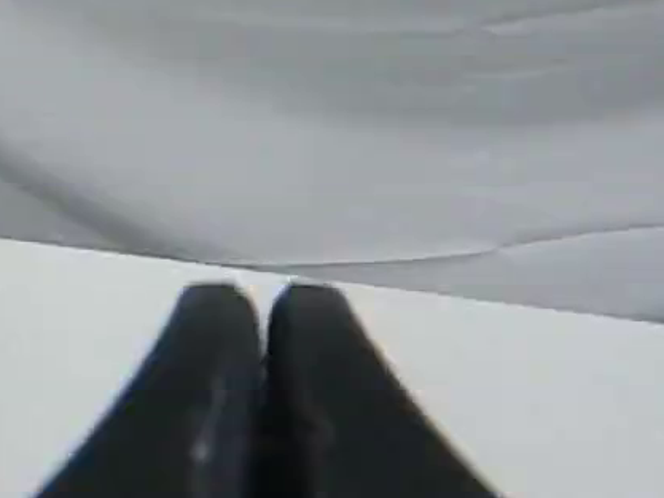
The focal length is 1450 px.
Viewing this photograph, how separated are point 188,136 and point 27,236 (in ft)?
0.55

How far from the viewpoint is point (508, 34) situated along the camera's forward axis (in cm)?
112.3

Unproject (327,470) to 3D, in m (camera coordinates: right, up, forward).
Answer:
(0.000, -0.013, 0.088)

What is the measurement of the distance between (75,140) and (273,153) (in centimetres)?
16.6

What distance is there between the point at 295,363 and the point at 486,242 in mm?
1182

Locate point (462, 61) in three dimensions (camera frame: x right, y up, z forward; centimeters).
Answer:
(10.5, 14.9, 115.3)

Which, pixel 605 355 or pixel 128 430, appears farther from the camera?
pixel 605 355

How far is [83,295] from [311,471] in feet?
2.08

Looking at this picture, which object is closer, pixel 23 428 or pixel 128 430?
pixel 128 430

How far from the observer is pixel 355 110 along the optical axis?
1203 millimetres

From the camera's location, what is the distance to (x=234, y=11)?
3.642ft

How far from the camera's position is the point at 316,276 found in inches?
50.53

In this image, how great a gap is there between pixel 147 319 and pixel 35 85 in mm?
513

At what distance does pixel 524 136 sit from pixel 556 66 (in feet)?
0.28

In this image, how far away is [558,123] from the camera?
1.21 metres

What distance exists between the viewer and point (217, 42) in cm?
113.8

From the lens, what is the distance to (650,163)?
122.3 cm

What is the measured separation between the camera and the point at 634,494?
60.5cm

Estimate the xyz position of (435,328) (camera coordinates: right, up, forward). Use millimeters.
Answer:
(48, -36, 690)

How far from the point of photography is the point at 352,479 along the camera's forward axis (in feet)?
0.28
